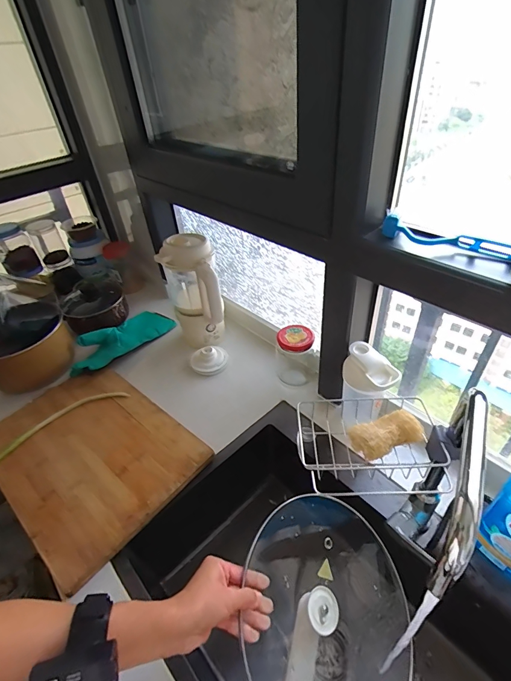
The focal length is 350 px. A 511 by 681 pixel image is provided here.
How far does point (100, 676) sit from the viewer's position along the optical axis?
29.8cm

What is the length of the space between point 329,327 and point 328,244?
17.2cm

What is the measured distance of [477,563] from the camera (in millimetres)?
509

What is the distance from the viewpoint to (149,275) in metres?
1.246

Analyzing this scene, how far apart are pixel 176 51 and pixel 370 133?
47.9cm

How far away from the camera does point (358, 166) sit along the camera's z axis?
0.474m

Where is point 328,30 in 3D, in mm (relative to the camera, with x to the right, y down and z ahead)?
(85, -362, 413)

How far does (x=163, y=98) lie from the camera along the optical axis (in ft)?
2.714

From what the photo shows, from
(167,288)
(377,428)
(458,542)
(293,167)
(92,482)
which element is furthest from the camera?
(167,288)

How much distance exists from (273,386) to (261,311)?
0.234 metres

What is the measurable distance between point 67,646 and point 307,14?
720mm

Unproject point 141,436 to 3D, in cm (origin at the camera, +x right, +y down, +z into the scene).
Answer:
(-23.6, 19.8, 73.5)

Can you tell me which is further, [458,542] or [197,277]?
[197,277]

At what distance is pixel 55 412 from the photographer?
782 mm

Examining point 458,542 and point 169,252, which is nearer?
point 458,542

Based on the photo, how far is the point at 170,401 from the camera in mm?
826

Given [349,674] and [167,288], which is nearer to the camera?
[349,674]

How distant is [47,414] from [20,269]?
0.564m

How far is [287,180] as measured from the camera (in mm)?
584

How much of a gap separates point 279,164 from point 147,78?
440mm

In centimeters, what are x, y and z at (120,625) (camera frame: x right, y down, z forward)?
(-13.5, 28.5, 35.4)

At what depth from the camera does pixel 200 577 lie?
41.6cm

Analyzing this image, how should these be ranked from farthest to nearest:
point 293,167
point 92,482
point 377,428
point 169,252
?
point 169,252, point 92,482, point 293,167, point 377,428
